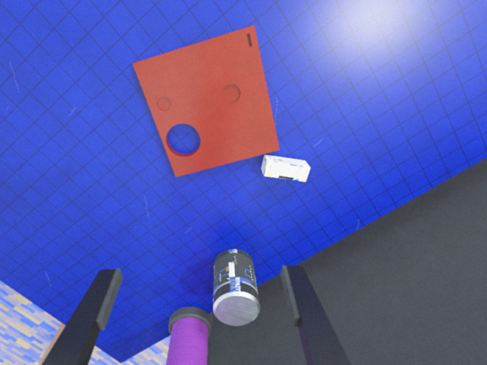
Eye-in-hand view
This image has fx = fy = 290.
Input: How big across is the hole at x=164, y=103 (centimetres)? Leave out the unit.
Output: 2.0
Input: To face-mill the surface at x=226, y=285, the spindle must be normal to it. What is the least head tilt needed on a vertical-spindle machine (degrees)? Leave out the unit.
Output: 90
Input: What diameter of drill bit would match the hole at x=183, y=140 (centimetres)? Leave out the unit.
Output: 5.2
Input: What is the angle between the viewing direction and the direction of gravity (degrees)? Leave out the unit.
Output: 26
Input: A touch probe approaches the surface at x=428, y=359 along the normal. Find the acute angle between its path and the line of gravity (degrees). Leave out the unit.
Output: 90
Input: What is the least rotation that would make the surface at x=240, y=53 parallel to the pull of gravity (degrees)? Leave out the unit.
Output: 90
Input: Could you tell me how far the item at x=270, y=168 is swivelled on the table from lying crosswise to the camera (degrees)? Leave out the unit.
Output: 11
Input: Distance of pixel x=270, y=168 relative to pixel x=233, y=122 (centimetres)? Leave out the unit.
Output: 8.9
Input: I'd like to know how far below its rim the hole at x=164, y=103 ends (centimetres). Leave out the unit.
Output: 0.3
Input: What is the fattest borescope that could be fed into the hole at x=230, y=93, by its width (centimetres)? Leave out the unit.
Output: 2.6
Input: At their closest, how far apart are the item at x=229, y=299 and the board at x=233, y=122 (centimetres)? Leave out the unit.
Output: 16.7
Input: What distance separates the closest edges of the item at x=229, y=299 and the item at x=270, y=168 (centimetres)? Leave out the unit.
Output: 16.2
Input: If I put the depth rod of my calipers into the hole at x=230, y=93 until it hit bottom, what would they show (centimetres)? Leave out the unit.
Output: 0.4
